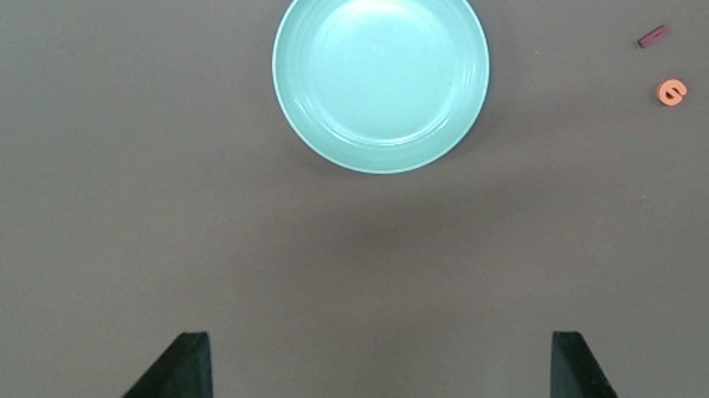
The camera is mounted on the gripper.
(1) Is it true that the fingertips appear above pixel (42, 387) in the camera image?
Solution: Yes
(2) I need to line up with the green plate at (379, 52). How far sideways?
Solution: Left 0.028 metres
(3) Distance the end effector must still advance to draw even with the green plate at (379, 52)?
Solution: Approximately 0.388 metres
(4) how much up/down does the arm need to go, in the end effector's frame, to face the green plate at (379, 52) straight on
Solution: Up 0.098 metres
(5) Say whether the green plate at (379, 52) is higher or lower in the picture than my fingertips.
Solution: Higher
